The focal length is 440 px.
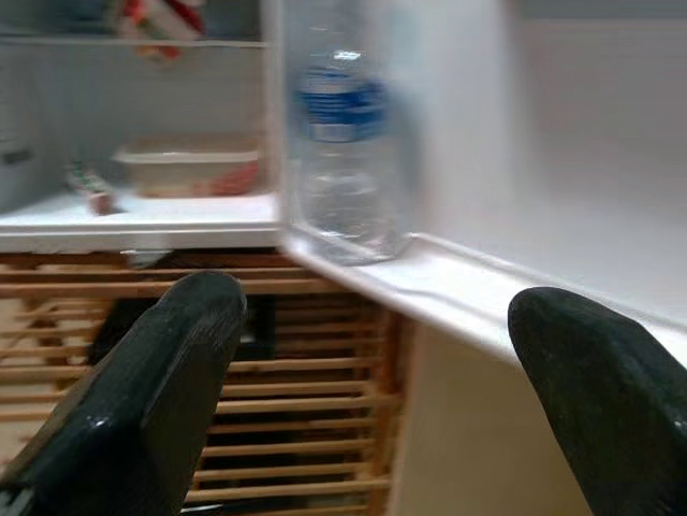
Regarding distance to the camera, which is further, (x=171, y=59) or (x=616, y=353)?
(x=171, y=59)

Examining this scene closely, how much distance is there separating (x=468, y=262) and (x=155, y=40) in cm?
47.7

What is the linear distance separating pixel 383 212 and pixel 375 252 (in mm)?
34

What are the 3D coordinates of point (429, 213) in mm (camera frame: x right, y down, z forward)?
(70, -38, 372)

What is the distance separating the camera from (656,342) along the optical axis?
6.9 cm

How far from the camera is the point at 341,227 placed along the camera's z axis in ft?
1.202

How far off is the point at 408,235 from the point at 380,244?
2.7 cm

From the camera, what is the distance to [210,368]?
0.262 feet

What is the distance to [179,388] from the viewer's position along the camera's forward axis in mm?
66

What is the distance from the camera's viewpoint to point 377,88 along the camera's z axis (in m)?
0.309

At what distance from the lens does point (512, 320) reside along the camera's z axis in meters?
0.101

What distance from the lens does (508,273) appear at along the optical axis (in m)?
0.338

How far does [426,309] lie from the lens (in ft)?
1.045

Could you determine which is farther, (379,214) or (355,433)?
(355,433)

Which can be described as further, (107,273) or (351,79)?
(107,273)

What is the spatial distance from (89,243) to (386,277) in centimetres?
39.0

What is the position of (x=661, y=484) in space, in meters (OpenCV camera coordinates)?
(0.042, 0.031, 0.059)

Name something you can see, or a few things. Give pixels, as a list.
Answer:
- clear plastic water bottle (346,141)
